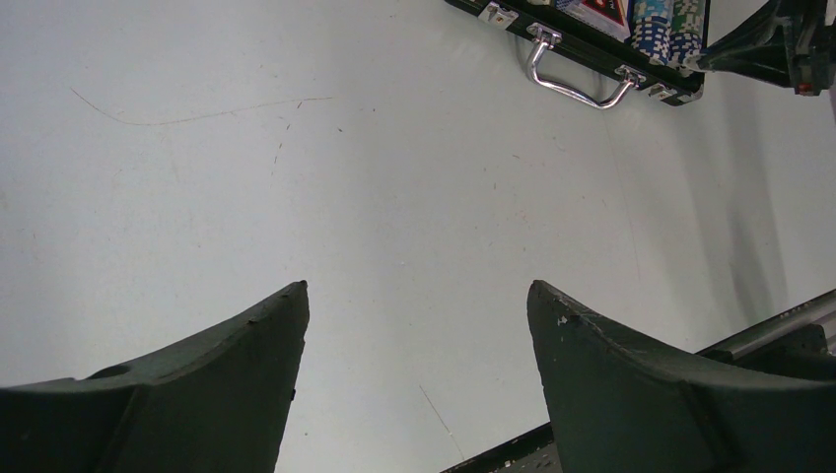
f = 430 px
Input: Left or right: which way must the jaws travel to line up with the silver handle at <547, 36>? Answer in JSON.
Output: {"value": "right"}
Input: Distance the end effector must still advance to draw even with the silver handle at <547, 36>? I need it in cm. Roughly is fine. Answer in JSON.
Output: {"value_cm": 29}
